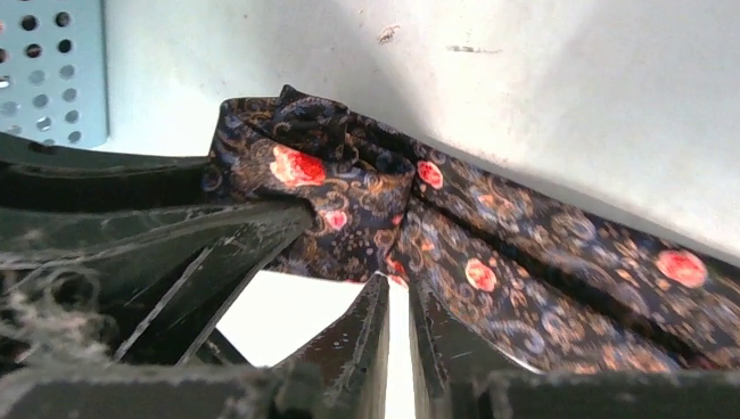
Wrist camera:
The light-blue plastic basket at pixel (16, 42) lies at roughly 25 centimeters from the camera.
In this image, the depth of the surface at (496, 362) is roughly 8 centimeters.
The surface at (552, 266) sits 16 centimeters from the camera.
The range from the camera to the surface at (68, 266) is 14 centimeters.
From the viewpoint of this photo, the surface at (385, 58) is 18 centimeters away.
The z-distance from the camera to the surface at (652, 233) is 14 centimeters.
